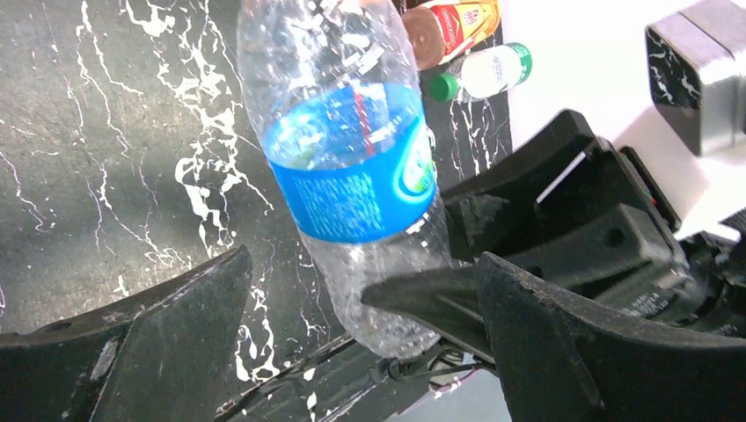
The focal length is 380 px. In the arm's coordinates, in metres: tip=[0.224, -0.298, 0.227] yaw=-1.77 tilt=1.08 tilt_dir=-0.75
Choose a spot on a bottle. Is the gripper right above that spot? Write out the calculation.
Bottle: at (332, 98)
Spot straight below the gripper: (333, 258)
Gap right in the picture ≈ -0.023 m
Gap up in the picture ≈ 0.057 m
Picture right, in the arm's axes = (cos(yaw), sin(yaw)) = (cos(-1.77), sin(-1.77)) = (-0.198, -0.980)
Picture up, in the arm's axes = (-sin(yaw), cos(yaw)) = (0.980, -0.198)
Move = gap right × picture right + gap up × picture up = -0.023 × (-0.198, -0.980) + 0.057 × (0.980, -0.198) = (0.060, 0.011) m
Target = tip + move = (0.224, -0.298) + (0.060, 0.011) = (0.284, -0.287) m
Distance to move = √(0.060² + 0.011²) = 0.061 m
Lined up (within 0.02 m)? 0.061 ≥ 0.02, so no
